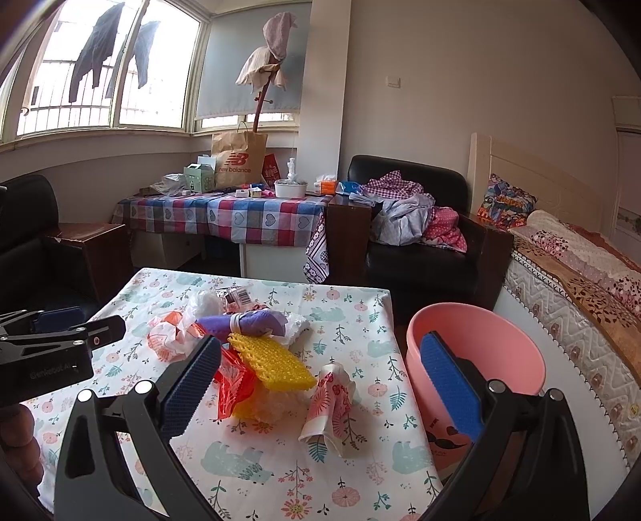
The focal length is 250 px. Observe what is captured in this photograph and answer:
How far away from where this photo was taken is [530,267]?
79.6 cm

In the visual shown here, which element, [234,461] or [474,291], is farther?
[474,291]

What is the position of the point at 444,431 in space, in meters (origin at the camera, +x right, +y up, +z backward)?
(0.150, -0.206, -0.224)

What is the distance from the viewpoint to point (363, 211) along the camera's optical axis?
97.5cm

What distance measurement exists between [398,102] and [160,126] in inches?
69.13

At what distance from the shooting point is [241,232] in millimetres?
1094

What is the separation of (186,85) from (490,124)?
246.1 centimetres

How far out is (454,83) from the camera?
124.8cm

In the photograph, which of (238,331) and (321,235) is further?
(321,235)

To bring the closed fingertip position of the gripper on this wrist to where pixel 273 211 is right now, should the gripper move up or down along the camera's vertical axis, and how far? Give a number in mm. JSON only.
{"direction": "up", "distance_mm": 266}

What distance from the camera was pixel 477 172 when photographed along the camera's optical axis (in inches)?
52.68

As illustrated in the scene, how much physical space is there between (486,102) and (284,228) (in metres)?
1.765

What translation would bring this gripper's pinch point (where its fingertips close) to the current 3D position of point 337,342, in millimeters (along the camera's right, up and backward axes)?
(21, -73, -206)

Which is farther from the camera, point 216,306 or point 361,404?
point 216,306

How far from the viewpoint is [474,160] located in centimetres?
133.4

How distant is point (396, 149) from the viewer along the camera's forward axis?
149.4 centimetres

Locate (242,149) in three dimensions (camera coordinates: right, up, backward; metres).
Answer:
(-0.466, 0.678, -1.292)

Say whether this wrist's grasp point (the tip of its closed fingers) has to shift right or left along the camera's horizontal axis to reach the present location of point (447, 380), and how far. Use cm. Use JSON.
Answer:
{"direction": "right", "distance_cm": 4.9}

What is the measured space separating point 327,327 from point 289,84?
176.6 centimetres

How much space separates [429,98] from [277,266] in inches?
60.32

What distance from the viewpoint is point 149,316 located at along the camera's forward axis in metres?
0.328

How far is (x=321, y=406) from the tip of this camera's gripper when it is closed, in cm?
10.3

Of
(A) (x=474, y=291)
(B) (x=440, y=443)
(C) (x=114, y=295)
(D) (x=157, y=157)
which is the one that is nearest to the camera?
(B) (x=440, y=443)

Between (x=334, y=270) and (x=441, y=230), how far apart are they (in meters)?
0.588

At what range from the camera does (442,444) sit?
9.09 inches

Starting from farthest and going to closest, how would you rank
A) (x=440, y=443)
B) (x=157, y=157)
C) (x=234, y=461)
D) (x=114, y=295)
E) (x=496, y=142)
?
1. (x=157, y=157)
2. (x=496, y=142)
3. (x=114, y=295)
4. (x=440, y=443)
5. (x=234, y=461)

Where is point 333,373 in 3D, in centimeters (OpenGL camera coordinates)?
(1.1, -10.5, -22.1)
